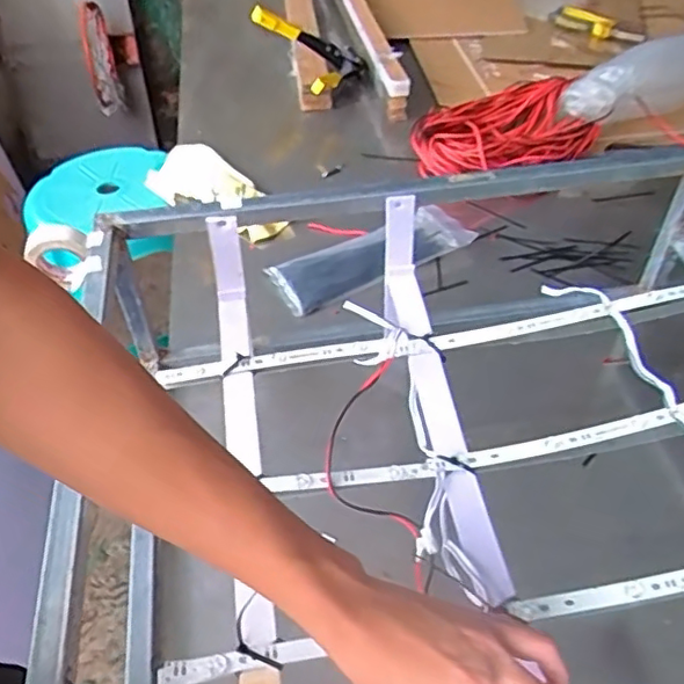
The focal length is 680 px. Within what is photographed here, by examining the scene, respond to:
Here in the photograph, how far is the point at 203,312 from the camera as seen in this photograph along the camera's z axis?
0.906 meters

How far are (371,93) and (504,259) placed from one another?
1.774 feet

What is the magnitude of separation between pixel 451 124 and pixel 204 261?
1.472ft

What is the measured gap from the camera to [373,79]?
4.101 ft

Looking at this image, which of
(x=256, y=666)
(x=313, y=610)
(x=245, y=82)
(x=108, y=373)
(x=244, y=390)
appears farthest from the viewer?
(x=245, y=82)

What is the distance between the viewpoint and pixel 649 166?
0.665 meters

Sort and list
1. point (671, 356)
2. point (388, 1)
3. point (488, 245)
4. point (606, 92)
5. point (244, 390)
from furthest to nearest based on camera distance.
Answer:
point (388, 1), point (606, 92), point (488, 245), point (671, 356), point (244, 390)

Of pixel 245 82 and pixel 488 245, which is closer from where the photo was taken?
pixel 488 245

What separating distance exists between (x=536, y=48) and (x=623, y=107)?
393mm

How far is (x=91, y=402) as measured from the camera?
0.311m

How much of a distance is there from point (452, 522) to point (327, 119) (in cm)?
89.1

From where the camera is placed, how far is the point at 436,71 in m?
1.356

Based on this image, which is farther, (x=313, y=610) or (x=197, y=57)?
(x=197, y=57)

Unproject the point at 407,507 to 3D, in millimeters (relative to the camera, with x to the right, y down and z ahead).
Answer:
(53, 135, 549)

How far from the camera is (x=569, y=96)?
3.416ft

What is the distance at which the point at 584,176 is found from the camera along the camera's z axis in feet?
2.166

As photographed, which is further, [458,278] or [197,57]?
[197,57]

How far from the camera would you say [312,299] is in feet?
2.845

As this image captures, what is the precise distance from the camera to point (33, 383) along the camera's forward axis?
0.299m

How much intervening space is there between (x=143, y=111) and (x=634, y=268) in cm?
228.8

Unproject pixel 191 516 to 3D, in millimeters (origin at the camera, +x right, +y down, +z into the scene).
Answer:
(-75, 88, 337)

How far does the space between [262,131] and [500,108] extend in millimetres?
444

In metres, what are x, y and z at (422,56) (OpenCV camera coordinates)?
(0.163, -0.580, 1.384)
